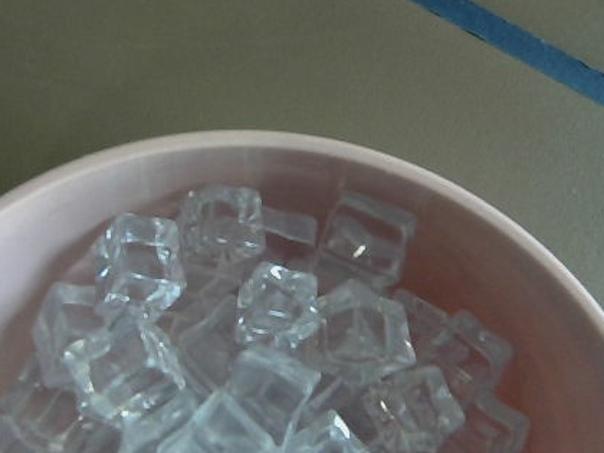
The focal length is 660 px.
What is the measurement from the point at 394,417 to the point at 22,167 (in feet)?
0.519

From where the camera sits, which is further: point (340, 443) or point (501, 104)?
point (501, 104)

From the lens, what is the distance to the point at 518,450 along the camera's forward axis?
201 millimetres

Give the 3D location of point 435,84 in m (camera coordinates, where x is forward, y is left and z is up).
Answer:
(0.241, -0.048, 0.052)

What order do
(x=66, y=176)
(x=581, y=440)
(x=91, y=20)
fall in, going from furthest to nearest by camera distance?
(x=91, y=20)
(x=581, y=440)
(x=66, y=176)

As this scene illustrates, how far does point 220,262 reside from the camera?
0.191 meters

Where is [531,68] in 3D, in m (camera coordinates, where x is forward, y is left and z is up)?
(0.242, -0.083, 0.057)

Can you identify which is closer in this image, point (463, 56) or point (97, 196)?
point (97, 196)

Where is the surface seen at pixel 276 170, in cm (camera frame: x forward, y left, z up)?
(16.6, 0.6, 1.4)

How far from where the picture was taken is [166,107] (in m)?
0.241

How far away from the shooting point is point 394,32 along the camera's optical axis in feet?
0.787

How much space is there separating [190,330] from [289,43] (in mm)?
111

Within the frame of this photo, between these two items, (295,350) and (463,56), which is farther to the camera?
(463,56)

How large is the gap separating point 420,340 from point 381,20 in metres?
0.116

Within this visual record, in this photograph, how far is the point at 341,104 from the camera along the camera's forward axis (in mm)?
241

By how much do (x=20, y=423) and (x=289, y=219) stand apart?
10.1cm

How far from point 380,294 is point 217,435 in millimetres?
60

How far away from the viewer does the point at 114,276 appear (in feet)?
0.619

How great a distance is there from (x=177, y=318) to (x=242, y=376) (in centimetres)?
2.5

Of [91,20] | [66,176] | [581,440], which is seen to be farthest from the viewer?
[91,20]

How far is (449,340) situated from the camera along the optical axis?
198 mm

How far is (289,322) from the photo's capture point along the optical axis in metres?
0.187

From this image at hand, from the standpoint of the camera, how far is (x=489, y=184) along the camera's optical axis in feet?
0.801
